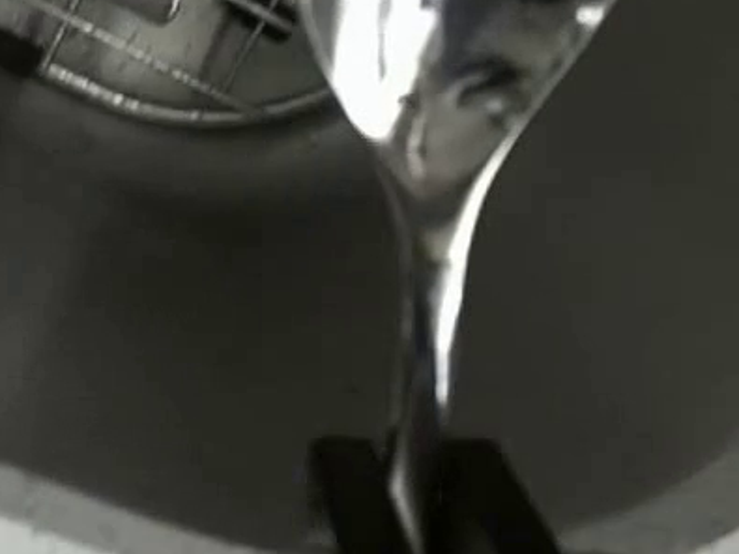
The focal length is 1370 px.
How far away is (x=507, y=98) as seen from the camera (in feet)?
0.50

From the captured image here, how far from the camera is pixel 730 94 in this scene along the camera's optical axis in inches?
13.17

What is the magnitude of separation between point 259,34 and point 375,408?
0.15m

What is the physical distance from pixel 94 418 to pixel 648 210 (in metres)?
0.14

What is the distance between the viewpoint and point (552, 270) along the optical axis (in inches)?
13.61

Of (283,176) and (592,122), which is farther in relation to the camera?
(283,176)

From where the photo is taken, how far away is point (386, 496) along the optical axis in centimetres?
15.2

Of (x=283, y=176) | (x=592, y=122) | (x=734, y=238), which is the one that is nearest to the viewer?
(x=734, y=238)

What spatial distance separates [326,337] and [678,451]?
0.332 feet

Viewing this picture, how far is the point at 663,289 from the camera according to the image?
315mm

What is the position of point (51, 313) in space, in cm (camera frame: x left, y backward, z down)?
(7.1, -30.1, 0.8)

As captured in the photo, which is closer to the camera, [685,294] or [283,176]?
[685,294]

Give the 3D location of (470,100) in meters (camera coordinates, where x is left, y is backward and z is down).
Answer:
(-0.010, -0.154, -0.019)

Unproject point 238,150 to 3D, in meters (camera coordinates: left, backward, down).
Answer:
(0.041, -0.432, -0.039)

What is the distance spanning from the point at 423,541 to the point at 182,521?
3.61 inches

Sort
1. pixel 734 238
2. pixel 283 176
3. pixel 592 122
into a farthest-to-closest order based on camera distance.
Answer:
pixel 283 176
pixel 592 122
pixel 734 238

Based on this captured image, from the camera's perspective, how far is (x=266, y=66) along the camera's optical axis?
43.1cm

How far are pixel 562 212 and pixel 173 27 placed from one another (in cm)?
13.6

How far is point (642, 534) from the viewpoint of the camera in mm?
262

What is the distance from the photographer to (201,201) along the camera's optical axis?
1.362ft

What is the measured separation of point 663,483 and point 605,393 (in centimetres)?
3.2

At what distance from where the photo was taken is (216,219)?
41.0 cm
